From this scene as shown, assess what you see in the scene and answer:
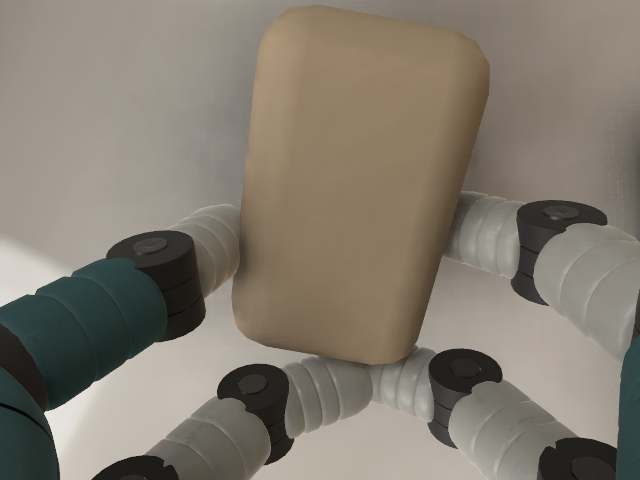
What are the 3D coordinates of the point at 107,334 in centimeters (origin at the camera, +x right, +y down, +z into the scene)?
(-3.4, 1.5, 8.8)

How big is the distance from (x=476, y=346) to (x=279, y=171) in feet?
0.320

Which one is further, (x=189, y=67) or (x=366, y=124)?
(x=189, y=67)

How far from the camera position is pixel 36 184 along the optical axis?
0.476 ft

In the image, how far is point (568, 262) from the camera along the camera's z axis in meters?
0.094

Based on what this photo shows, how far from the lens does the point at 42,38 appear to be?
13.0 cm

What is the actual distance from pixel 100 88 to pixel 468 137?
9.0 cm

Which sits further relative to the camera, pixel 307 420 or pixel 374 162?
pixel 307 420

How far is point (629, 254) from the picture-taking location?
0.087 m

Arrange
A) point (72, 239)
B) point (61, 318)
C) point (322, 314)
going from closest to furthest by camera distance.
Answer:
point (61, 318)
point (322, 314)
point (72, 239)

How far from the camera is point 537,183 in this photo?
147 millimetres

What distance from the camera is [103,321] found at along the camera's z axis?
0.088 meters

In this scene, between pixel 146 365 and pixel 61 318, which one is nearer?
pixel 61 318

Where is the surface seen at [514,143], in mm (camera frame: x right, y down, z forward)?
(51, -25, 142)

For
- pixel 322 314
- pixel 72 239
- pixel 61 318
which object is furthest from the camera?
pixel 72 239

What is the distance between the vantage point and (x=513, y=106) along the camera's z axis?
0.138 m

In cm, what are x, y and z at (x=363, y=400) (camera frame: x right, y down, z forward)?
(1.0, 3.7, 12.7)

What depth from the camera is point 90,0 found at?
126mm

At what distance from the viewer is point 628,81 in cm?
13.6

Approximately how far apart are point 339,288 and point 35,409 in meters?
0.061

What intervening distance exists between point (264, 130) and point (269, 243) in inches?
0.89

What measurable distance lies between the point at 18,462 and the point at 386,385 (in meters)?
0.084

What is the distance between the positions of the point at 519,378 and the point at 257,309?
10.0cm
